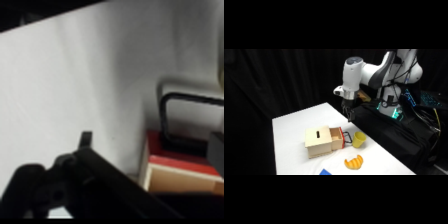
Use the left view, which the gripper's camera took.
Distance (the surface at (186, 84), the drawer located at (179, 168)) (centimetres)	11.0
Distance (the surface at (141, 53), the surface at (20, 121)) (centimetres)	21.0
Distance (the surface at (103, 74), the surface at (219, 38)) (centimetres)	15.1
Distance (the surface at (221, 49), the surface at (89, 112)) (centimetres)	19.2
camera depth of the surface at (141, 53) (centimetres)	28.4
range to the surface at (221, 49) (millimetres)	272
